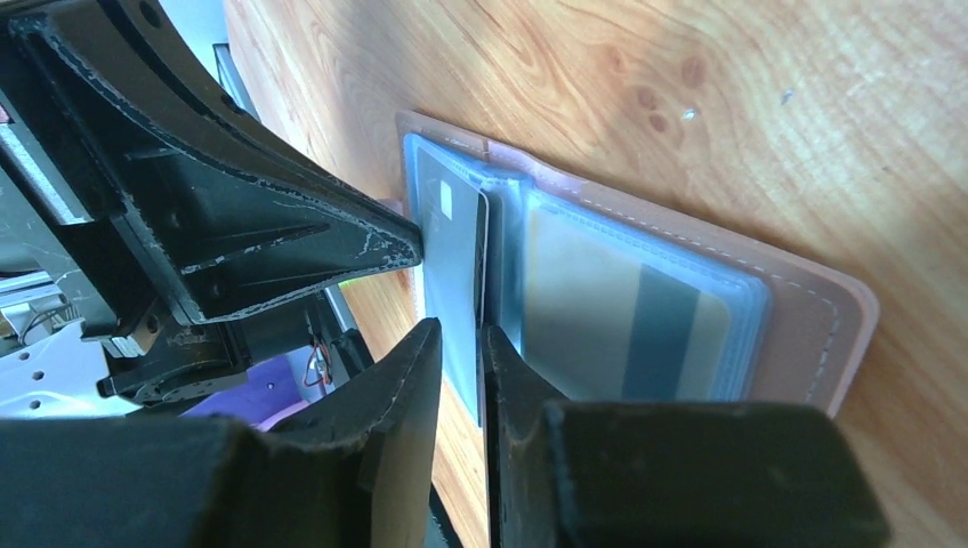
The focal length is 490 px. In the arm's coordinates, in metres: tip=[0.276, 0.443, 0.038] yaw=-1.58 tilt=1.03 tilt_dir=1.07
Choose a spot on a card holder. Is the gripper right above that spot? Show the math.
Card holder: pixel (821, 322)
Spot straight below the gripper: (516, 309)
Offset right in the image ≈ 0.085 m
Offset up in the image ≈ 0.040 m, ignoring height (the point only appears below the landing spot because of the viewpoint)
Image right, in the arm's axes = (cos(yaw), sin(yaw)) = (cos(-1.58), sin(-1.58)) = (-0.009, -1.000)
Image up, in the arm's axes = (-sin(yaw), cos(yaw)) = (1.000, -0.009)
Move = offset right × image right + offset up × image up = 0.085 × (-0.009, -1.000) + 0.040 × (1.000, -0.009) = (0.039, -0.085) m
New position = tip + move = (0.276, 0.443) + (0.039, -0.085) = (0.315, 0.358) m
Length of the move = √(0.039² + (-0.085)²) = 0.094 m
Lined up (within 0.02 m)? 0.094 ≥ 0.02, so no
